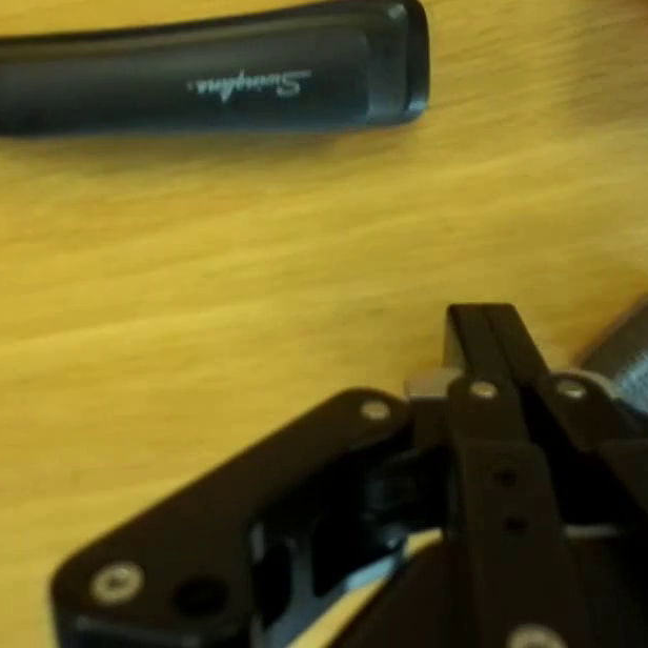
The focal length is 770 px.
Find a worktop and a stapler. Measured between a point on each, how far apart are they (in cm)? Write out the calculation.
Worktop: at (133, 310), depth ≈ 30.7 cm
Stapler: at (143, 79), depth ≈ 22.9 cm
Gap in the image plane ≈ 7.6 cm
Depth gap = 30.7 − 22.9 = 7.8 cm
Straight-line distance = √(gap in the image plane² + depth gap²) = √(7.6² + 7.8²) = 10.9 cm
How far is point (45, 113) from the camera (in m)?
0.236
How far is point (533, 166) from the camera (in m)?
0.287
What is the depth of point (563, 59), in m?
0.272
